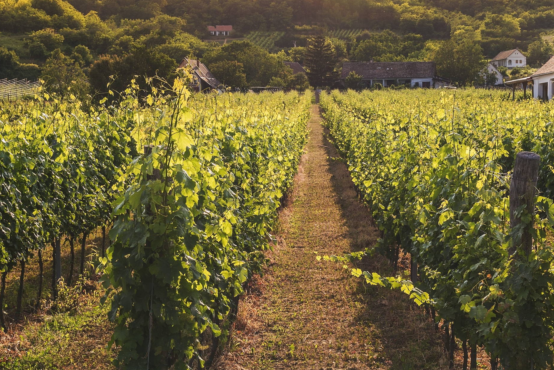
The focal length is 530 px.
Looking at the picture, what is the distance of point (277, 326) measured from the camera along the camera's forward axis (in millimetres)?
6768

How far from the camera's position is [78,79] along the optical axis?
44.6 meters

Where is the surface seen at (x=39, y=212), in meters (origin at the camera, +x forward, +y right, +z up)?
(7.08, -3.03, -0.34)

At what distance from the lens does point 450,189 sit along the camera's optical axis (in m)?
5.04

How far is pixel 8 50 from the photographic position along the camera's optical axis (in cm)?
7226

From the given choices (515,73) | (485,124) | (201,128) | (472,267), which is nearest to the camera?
(472,267)

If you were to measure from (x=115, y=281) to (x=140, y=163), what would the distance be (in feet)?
2.66

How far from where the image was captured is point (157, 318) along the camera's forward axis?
12.6 ft

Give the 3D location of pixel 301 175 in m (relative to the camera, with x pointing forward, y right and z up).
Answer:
(17.95, 0.84, 0.31)

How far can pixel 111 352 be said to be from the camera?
6.38 meters

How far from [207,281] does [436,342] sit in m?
3.16

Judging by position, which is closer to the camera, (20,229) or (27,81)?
(20,229)

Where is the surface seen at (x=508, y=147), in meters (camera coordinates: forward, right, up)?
(9.67, 4.34, 0.70)

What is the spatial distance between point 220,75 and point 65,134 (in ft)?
200

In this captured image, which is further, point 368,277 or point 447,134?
point 447,134

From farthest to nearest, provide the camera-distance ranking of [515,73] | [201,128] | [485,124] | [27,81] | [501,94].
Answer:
[515,73]
[27,81]
[501,94]
[485,124]
[201,128]

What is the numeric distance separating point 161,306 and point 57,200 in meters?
4.78

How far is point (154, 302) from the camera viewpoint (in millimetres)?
3736

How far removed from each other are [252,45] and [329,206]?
6955 cm

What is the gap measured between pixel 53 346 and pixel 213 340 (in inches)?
75.4

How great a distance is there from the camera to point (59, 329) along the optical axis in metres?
6.88

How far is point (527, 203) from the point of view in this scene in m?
3.48

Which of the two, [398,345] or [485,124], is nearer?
[398,345]
